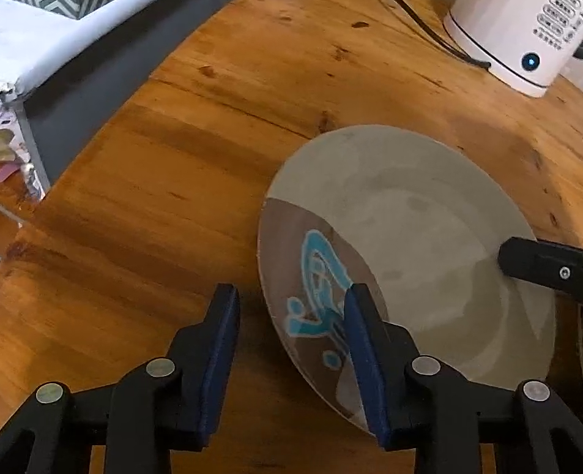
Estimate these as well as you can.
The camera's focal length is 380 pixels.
> Tell me how far into the scene the surface at (428,233) sits, measured from the camera. A rough figure will do.
6 inches
> Is the surface at (29,142) at a shallower depth than the surface at (205,400)?
nope
> Need depth of the surface at (406,92) from the camera. A rough figure will do.
9 inches
> Along the viewing direction, how far away is the surface at (530,83)? A rough figure will do.
12 inches
> How much distance separates the camera from the surface at (514,125)? A rough figure will do.
11 inches
> What depth would a depth sensor at the camera report for the surface at (495,149)? A rough figure will do.
9 inches
